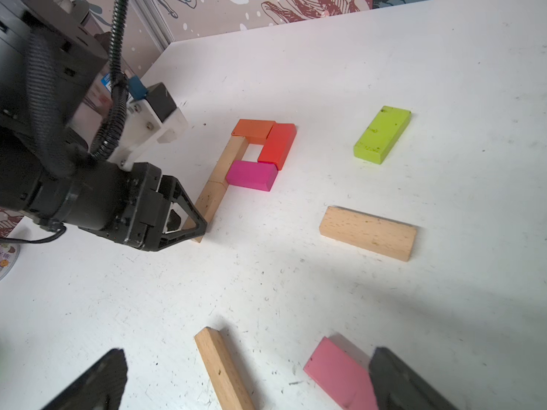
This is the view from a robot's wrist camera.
Q: What move in the plane perpendicular to the gripper's axis makes the tool tip face the pale pink flat brick head-on in cm?
A: right by 6.2 centimeters; down by 8.5 centimeters
Q: What move in the plane perpendicular to the gripper's axis makes the tool tip face the loose tan block head-on in cm?
A: left by 1.9 centimeters; down by 10.4 centimeters
Q: What is the forward (approach-axis) distance from the jaw tips to the pale pink flat brick in cm?
A: 5.0 centimeters
Q: How far is it, along the gripper's heading, from the fingertips to the loose tan block in cm?
A: 5.9 centimeters
